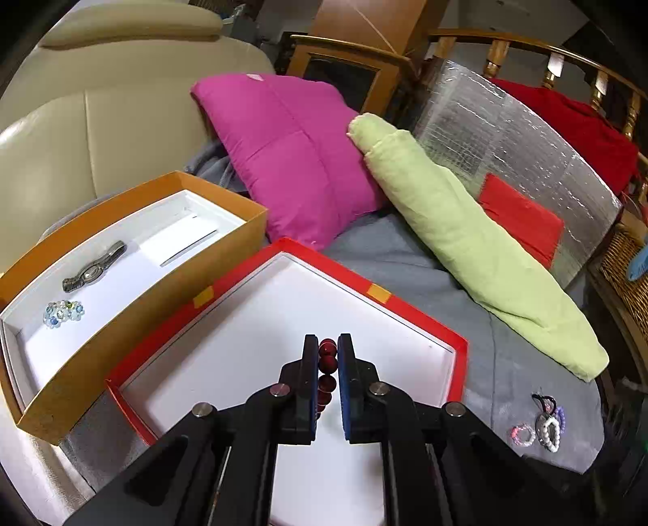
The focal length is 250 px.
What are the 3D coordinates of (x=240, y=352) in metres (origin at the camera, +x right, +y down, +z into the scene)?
(-0.076, 0.069, 0.214)

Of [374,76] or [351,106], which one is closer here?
[374,76]

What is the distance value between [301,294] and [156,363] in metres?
0.175

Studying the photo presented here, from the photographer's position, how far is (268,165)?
0.322 meters

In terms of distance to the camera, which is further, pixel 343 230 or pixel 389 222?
pixel 389 222

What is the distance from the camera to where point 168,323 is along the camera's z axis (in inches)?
7.30

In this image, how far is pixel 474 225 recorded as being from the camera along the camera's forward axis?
38.1 centimetres

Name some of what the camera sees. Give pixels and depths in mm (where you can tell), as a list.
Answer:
- grey blanket (405,263): 392 mm
- cream leather sofa (81,134)
- magenta cushion (292,158): 332 mm

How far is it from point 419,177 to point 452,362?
28.7cm

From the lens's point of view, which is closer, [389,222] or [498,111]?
[389,222]

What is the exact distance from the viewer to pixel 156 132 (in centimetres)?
30.1

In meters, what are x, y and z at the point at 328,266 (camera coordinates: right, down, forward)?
(0.006, -0.014, 0.303)

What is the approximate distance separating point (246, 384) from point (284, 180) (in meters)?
0.265

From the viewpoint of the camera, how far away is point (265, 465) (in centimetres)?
4.8

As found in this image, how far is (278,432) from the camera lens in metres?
0.066

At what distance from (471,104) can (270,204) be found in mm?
908

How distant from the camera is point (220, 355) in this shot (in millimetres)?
205

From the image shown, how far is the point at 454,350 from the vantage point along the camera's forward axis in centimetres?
26.8
